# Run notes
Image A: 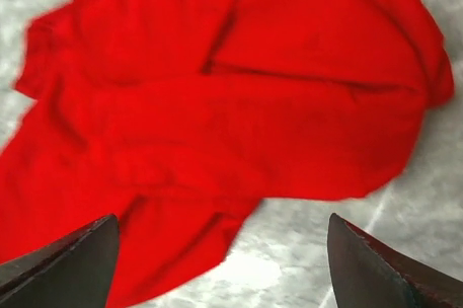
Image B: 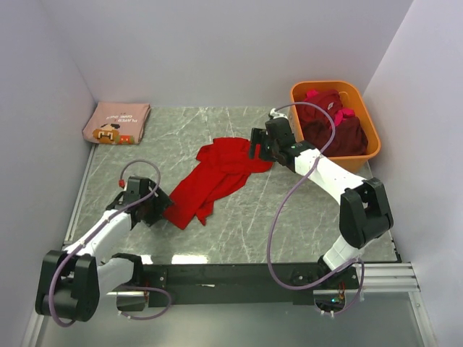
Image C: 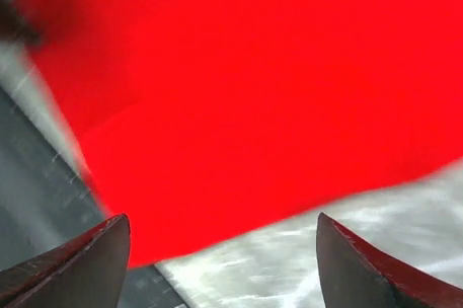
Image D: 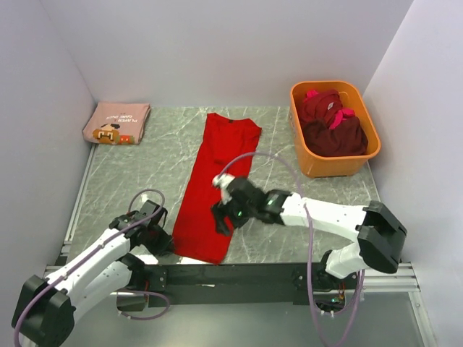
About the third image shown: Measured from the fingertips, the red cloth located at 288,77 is 10.2 centimeters away.
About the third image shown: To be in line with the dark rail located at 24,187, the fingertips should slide 15.1 centimeters to the left.
